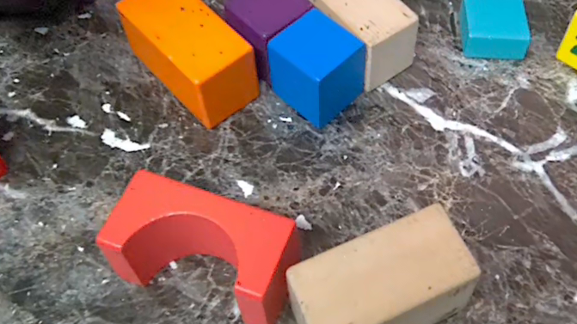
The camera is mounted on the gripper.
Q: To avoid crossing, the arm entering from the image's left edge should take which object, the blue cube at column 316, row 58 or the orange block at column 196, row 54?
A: The orange block.
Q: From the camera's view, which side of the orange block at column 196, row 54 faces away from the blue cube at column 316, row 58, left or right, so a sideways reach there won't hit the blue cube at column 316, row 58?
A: Left.
